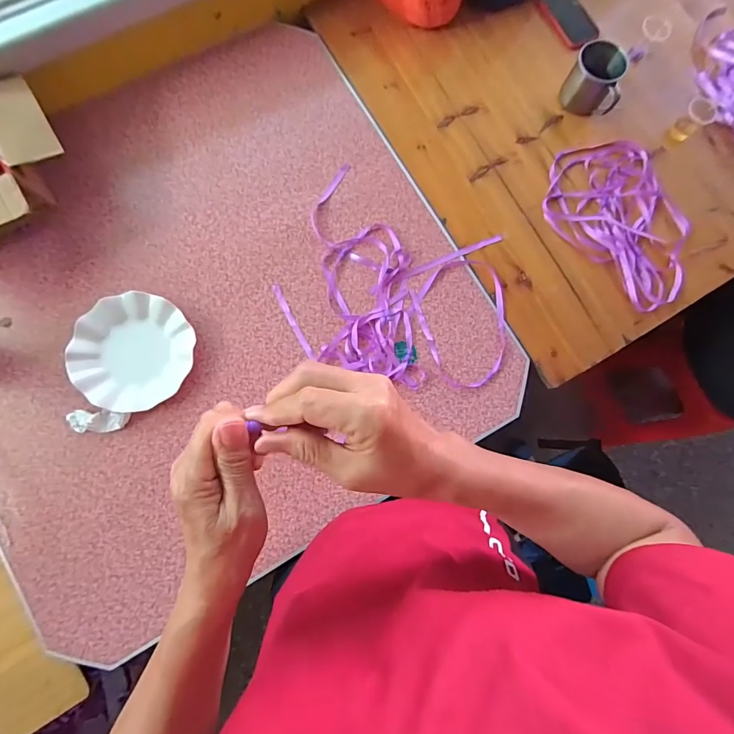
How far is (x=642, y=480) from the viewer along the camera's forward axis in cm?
138.2

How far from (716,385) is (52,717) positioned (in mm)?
1428

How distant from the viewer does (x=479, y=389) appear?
656 mm

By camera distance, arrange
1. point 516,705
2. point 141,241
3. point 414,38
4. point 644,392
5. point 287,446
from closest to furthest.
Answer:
point 516,705
point 287,446
point 141,241
point 414,38
point 644,392

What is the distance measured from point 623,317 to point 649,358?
1.782 feet

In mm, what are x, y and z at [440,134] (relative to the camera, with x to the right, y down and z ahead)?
(133, -422, 726)

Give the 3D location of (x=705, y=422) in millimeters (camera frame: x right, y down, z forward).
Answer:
(882, 145, 1041)

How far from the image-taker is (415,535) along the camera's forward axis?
1.279 feet

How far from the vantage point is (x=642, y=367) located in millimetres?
1133

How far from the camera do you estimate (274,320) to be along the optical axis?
659 millimetres

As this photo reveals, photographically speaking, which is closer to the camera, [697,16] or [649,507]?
[649,507]

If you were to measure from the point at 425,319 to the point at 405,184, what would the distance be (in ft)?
0.805

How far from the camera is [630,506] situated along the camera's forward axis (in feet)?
1.040

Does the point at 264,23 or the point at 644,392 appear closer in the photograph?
the point at 264,23

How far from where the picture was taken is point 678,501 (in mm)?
1354

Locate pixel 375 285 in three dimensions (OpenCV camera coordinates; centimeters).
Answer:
(1.4, -13.8, 67.7)

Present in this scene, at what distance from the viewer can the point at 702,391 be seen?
1.004 metres

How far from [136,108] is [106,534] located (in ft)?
2.303

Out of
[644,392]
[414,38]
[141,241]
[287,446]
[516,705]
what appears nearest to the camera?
[516,705]

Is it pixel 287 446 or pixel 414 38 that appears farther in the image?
pixel 414 38

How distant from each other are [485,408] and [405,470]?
1.428ft

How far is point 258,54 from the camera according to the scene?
72.0cm

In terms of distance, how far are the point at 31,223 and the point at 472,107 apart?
2.566 feet
